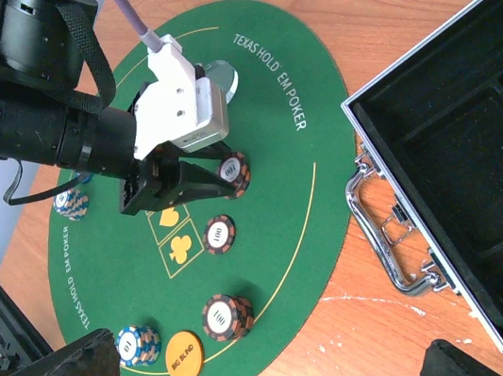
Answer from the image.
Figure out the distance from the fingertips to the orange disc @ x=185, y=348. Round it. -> Around 0.30 m.
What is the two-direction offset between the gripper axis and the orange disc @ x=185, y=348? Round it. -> 0.09 m left, 0.20 m down.
